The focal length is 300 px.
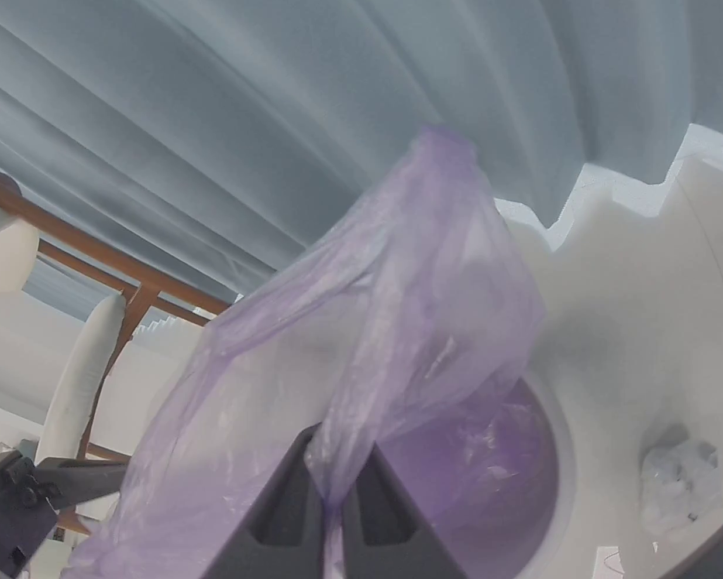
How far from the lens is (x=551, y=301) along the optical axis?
15.29 inches

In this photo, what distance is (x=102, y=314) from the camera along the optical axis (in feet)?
1.180

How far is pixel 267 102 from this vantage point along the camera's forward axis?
15.31 inches

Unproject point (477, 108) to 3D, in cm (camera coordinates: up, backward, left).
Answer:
(21.7, -32.2, -14.4)

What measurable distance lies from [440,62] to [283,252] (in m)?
0.491

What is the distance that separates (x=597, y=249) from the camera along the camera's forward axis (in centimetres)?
36.6

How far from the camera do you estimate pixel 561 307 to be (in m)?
0.376

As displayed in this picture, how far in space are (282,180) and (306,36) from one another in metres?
0.229

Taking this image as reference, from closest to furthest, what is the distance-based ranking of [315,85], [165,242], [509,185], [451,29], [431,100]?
[451,29] < [315,85] < [431,100] < [509,185] < [165,242]

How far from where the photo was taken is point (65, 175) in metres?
0.447

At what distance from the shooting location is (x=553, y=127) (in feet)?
0.977

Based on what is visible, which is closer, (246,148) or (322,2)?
(322,2)

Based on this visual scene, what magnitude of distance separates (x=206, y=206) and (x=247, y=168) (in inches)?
6.85

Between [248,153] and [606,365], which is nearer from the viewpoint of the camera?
[606,365]

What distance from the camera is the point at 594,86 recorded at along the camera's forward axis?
27.3cm

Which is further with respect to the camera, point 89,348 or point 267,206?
point 267,206

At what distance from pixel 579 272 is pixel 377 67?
0.377 metres

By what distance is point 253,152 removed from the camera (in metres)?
0.414

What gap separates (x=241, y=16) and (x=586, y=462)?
609 mm

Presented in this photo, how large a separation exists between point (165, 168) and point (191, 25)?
259 millimetres

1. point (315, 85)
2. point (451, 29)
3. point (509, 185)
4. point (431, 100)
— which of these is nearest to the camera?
point (451, 29)

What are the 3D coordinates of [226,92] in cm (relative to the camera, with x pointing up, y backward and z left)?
(28.1, -35.6, 19.0)

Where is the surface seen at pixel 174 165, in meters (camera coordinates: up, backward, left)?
(0.220, -0.457, 0.332)
